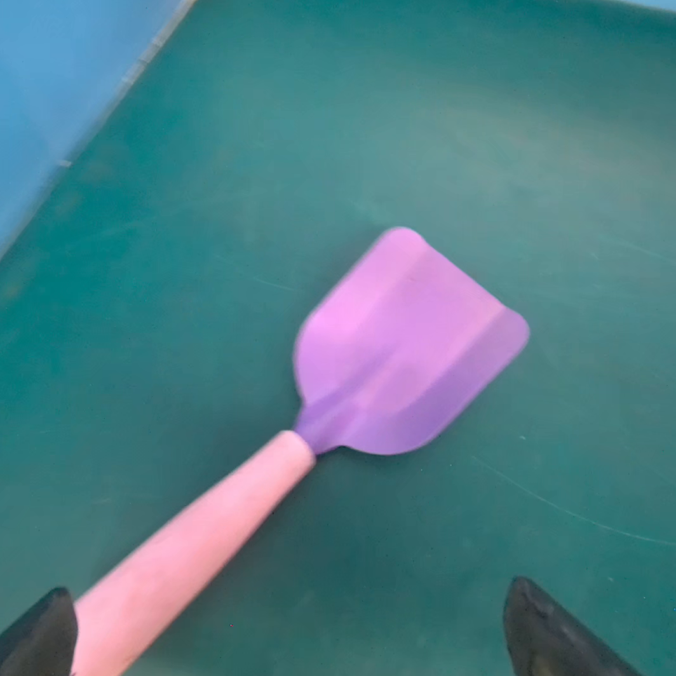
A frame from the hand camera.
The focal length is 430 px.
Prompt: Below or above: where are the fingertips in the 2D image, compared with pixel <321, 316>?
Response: below

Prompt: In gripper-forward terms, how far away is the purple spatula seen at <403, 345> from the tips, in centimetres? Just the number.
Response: 9.7

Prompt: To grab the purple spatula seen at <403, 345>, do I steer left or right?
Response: right

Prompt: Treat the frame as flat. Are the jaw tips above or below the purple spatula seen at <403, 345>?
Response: below

